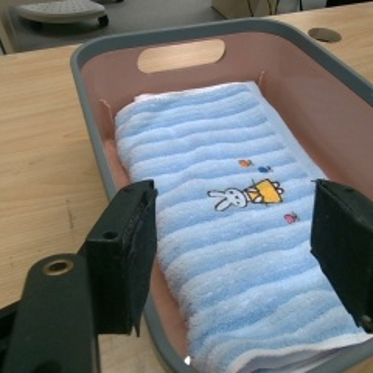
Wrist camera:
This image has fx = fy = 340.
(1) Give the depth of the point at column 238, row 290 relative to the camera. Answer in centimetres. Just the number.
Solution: 20
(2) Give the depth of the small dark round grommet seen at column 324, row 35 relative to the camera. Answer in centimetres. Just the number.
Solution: 49
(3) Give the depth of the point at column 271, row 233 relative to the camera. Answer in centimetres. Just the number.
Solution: 23
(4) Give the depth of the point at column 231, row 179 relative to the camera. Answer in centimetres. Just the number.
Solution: 26
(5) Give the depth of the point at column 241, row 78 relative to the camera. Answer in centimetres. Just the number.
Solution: 33
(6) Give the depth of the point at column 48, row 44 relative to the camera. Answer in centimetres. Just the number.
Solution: 164
